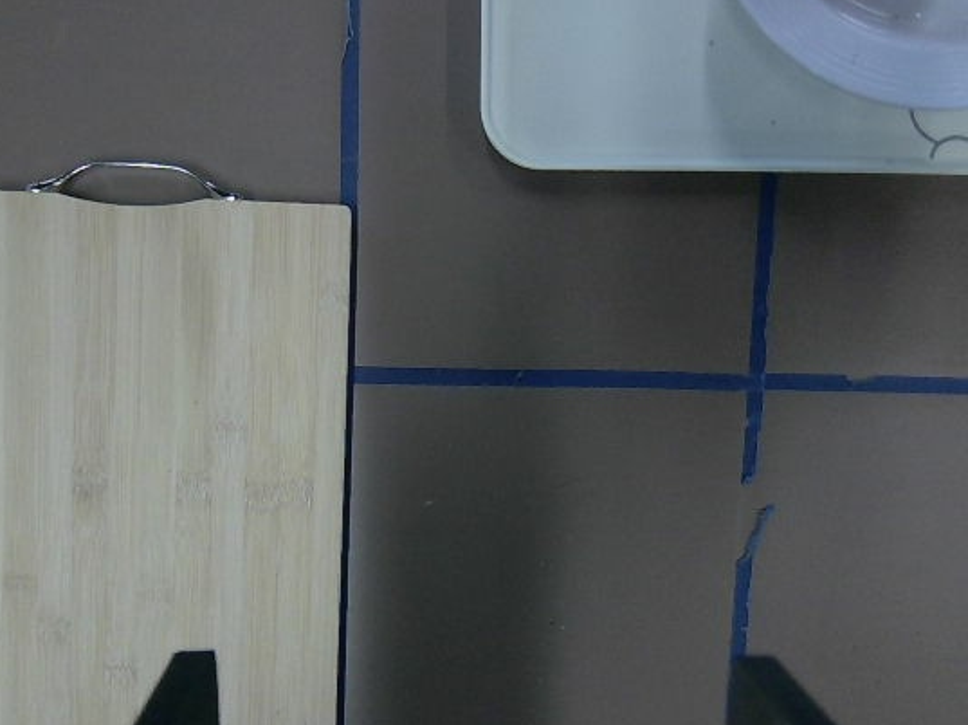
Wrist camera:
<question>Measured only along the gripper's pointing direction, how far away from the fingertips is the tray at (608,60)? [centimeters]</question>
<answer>About 33.5 cm.</answer>
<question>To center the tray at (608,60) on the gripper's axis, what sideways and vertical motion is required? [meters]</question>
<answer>Go 0.104 m to the right and 0.206 m up.</answer>
